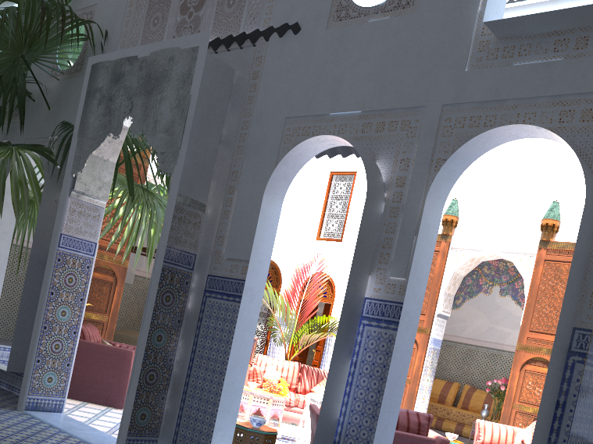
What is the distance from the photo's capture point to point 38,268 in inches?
200

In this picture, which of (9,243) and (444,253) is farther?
(444,253)

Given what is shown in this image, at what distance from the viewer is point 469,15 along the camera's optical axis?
10.5 feet

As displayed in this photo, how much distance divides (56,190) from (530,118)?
11.7 ft

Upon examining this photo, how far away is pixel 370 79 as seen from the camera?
3.49m

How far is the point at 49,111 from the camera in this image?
563 centimetres

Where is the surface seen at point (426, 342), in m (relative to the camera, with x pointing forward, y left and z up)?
(8.02, -1.55, -1.41)

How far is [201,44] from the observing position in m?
4.00

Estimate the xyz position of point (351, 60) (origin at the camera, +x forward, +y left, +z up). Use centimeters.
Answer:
(361, -27, 78)

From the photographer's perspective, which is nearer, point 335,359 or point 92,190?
point 335,359

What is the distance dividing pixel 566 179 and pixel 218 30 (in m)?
4.67

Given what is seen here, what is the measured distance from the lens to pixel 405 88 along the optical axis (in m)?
3.33

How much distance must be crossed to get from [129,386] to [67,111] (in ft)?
8.52

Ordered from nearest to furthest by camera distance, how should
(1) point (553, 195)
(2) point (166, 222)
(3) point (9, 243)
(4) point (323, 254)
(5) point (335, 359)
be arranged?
(5) point (335, 359) < (2) point (166, 222) < (3) point (9, 243) < (1) point (553, 195) < (4) point (323, 254)

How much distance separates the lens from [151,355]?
3.80m

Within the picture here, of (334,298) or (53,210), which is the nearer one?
(53,210)

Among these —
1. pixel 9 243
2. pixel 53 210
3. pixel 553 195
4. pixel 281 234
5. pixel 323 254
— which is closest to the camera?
pixel 53 210

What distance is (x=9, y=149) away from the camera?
17.7ft

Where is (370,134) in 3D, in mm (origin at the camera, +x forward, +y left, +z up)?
(3401, -353, 405)

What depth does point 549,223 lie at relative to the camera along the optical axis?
24.3 feet

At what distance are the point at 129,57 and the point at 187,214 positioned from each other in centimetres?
114

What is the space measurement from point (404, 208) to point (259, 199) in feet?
3.07

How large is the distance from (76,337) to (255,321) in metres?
1.72
